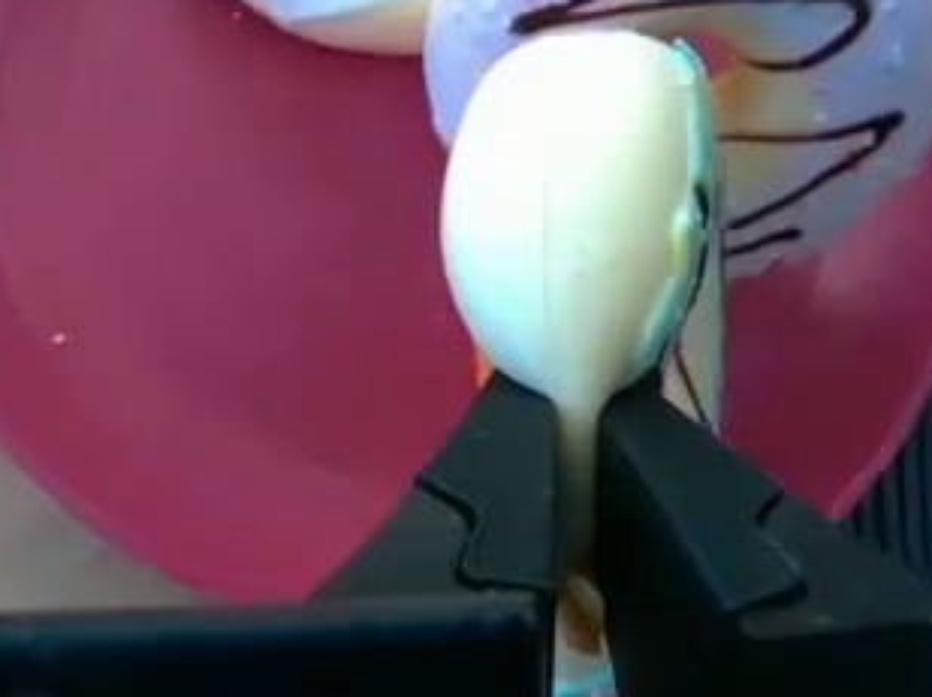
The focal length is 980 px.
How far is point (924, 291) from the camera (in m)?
0.187
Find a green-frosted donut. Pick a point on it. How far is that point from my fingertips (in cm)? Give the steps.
Where the fingertips would meet: pixel (592, 422), depth ≈ 11.0 cm
Green-frosted donut: pixel (568, 378), depth ≈ 9.4 cm
Forward = object depth − fingertip depth = 9.4 − 11.0 = -1.6 cm
Right of the fingertips ≈ -0.4 cm
Down from the fingertips ≈ -0.7 cm
Total distance = √(forward² + right² + down²) = √((-1.6)² + (-0.4)² + (-0.7)²) = 1.8 cm
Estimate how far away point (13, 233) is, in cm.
16.6
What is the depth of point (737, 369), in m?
0.187
